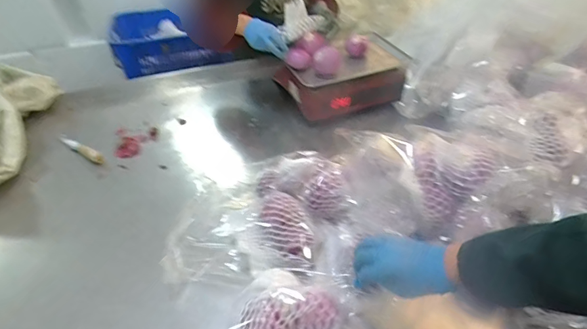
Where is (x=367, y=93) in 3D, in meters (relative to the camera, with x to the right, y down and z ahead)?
(0.196, -0.189, 1.041)

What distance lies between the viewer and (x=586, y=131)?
28.75 inches

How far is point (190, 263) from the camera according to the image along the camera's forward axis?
71.0cm

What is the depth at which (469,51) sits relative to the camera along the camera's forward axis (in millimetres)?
1046

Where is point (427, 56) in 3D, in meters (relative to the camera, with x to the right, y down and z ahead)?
(0.440, -0.356, 1.289)

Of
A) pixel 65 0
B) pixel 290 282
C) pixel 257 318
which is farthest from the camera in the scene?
pixel 65 0

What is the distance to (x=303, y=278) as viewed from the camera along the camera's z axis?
613 millimetres

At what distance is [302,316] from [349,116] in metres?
0.666

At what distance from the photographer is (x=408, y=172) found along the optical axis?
2.083ft

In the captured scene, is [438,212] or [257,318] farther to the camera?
[438,212]

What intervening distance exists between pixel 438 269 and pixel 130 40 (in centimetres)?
148.5

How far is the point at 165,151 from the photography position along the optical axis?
3.339 feet

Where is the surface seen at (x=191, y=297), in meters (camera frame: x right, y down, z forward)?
(-0.174, 0.228, 0.670)

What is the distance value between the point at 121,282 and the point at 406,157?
21.19 inches

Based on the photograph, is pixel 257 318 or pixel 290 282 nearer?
pixel 257 318

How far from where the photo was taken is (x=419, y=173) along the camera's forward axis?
685mm

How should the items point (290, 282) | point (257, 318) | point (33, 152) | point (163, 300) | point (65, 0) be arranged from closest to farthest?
point (257, 318) < point (290, 282) < point (163, 300) < point (33, 152) < point (65, 0)

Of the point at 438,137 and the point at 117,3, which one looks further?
the point at 117,3

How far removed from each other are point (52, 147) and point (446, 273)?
999mm

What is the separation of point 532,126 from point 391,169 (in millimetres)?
283

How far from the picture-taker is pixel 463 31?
1159 millimetres

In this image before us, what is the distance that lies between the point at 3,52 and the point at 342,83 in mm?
1708

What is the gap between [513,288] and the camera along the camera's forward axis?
17.69 inches
